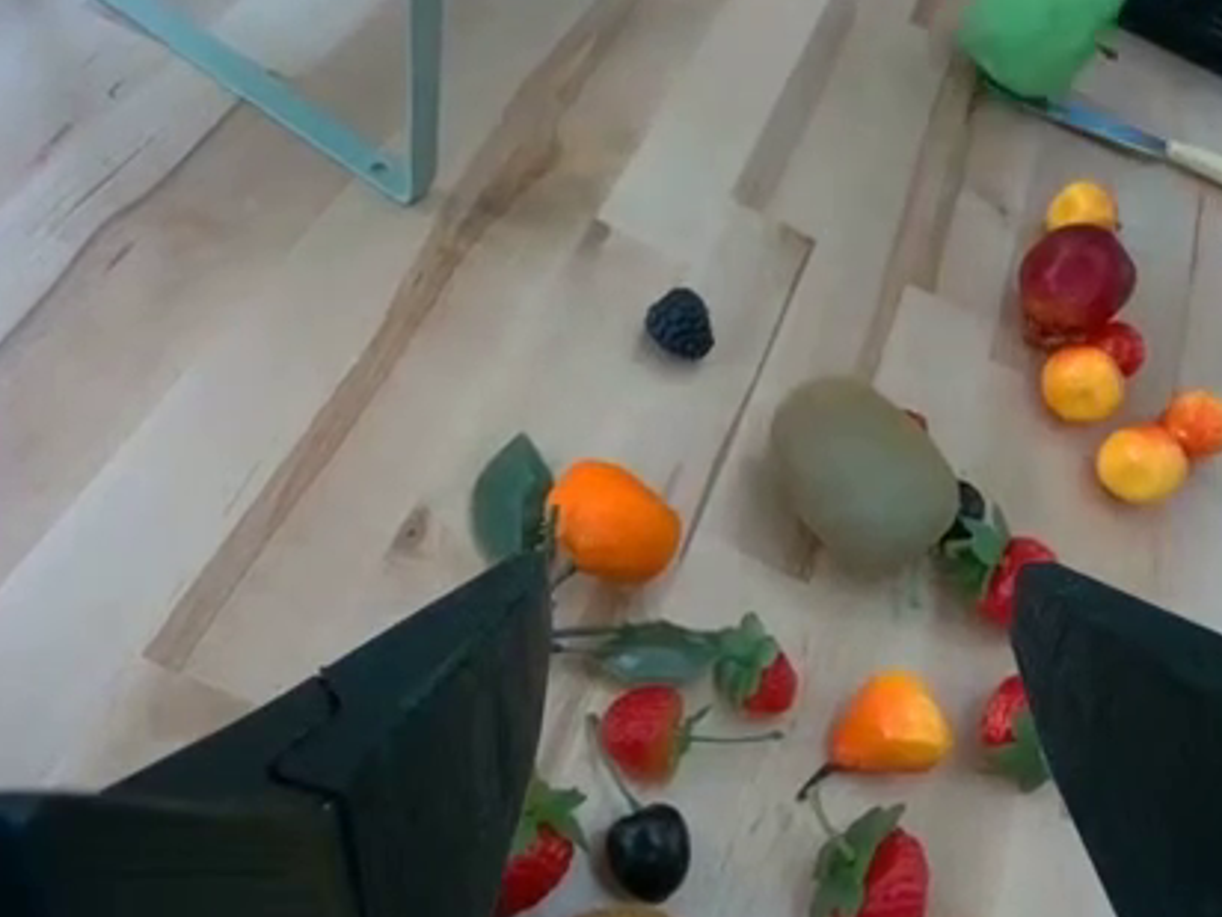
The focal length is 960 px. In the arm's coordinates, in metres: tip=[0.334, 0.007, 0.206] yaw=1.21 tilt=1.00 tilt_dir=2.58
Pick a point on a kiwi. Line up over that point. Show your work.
Kiwi: at (864, 470)
Going straight down, the gripper lands at: (542, 881)
Gap right in the picture: about 0.090 m
Gap up in the picture: about 0.126 m
Picture right, in the arm's axes = (cos(yaw), sin(yaw)) = (cos(1.21), sin(1.21)) = (0.353, 0.936)
Picture up, in the arm's axes = (-sin(yaw), cos(yaw)) = (-0.936, 0.353)
Move = gap right * picture right + gap up * picture up = 0.090 * (0.353, 0.936) + 0.126 * (-0.936, 0.353) = (-0.086, 0.129) m
Goal = tip + move = (0.334, 0.007) + (-0.086, 0.129) = (0.248, 0.136) m
Distance to move = sqrt((-0.086)^2 + 0.129^2) = 0.155 m
Already lined up (within 0.02 m)? 0.155 >= 0.02, so no
